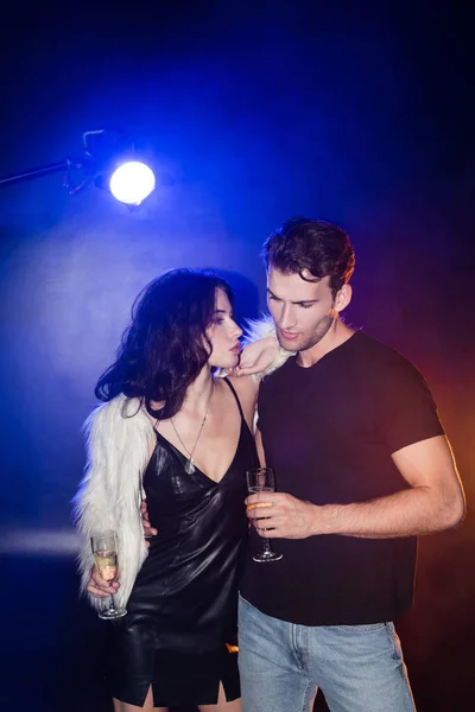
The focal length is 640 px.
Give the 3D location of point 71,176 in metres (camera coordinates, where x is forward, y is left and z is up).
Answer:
(3.36, 0.87, 0.95)

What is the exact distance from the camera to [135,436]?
7.38 feet

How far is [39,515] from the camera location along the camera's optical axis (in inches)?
133

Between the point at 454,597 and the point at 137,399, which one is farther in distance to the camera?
the point at 454,597

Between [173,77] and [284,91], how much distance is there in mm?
616

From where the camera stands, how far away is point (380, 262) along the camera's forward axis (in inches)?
128

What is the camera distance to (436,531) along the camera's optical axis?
1900mm

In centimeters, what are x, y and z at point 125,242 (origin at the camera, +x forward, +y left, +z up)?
(357, 63, 63)

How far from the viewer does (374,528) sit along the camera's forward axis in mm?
1891

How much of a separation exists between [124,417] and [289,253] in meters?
0.83

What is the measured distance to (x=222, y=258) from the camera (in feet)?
11.5

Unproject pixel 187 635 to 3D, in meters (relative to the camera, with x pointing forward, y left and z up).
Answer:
(2.21, 0.18, -0.97)

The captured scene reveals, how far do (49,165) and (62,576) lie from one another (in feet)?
6.81

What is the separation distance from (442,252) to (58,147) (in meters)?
2.10

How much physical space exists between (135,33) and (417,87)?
1.54 meters

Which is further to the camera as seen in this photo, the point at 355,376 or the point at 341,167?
the point at 341,167

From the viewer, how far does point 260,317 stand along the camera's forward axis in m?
3.54

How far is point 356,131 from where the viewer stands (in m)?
3.30

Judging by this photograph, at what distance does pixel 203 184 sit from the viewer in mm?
3516

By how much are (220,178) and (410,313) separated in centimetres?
126

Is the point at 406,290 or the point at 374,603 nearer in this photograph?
the point at 374,603
